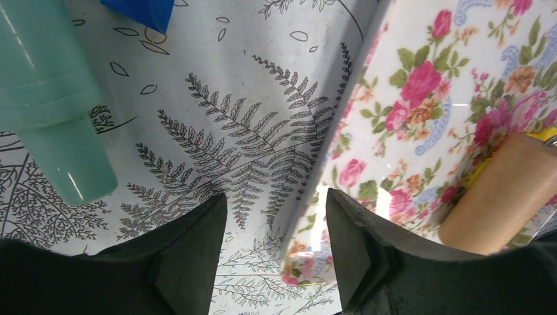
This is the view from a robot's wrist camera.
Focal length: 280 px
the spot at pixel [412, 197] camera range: 205 mm
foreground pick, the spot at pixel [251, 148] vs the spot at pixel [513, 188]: the spot at pixel [251, 148]
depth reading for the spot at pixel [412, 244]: 75 mm
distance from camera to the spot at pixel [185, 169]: 136 mm
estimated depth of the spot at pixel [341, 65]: 137 mm
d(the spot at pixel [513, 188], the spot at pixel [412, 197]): 62 mm
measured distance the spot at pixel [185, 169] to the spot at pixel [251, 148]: 33 mm
